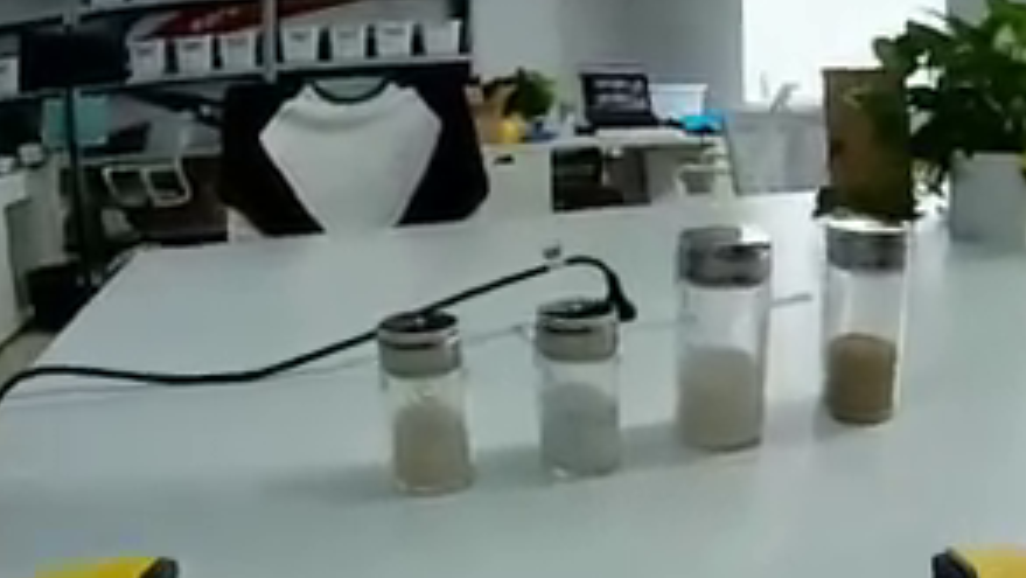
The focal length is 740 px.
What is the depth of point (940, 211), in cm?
118.3
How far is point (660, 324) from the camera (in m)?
0.648
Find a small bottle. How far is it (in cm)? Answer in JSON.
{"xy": [418, 345], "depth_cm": 35.4}
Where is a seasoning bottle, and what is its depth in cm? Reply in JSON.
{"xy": [723, 257], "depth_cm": 38.8}
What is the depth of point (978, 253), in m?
0.873
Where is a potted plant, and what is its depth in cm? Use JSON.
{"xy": [1003, 106], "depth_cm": 86.8}
